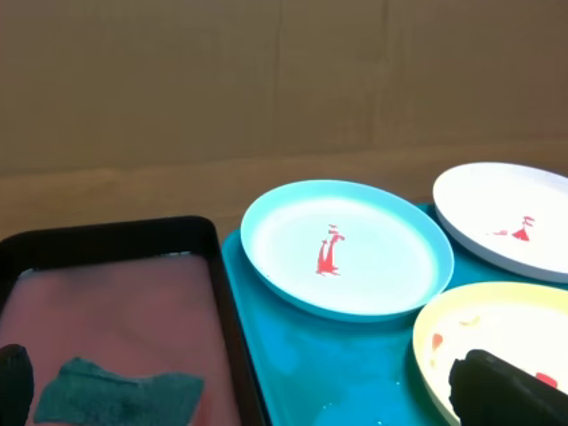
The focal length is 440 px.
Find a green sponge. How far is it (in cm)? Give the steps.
Pixel: (140, 409)
Endpoints: (49, 384), (191, 417)
Size in pixels = √((191 - 49)² + (417 - 384)²) = 146 px
Real size ≈ 8.6 cm
Depth = focal length · real size / size in pixels = 440 · 8.6 / 146 = 25.9 cm
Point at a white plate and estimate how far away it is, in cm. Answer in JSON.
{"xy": [526, 218], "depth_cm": 44.5}
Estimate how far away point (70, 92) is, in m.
0.554
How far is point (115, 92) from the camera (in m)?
0.563
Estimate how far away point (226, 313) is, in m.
0.326
